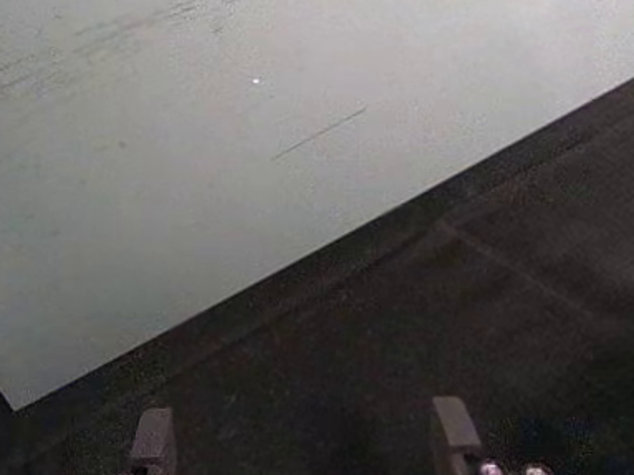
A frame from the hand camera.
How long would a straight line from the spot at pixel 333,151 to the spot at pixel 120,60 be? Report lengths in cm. It comes to 27.0 cm.
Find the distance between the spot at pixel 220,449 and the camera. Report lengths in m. 0.340 m from the camera.
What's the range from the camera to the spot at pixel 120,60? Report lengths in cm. Around 63.5 cm.
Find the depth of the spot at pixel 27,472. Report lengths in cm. I'd say 37.2 cm.
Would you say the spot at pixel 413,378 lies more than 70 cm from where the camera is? no
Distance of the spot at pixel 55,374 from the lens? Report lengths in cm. Estimated at 75.7 cm.
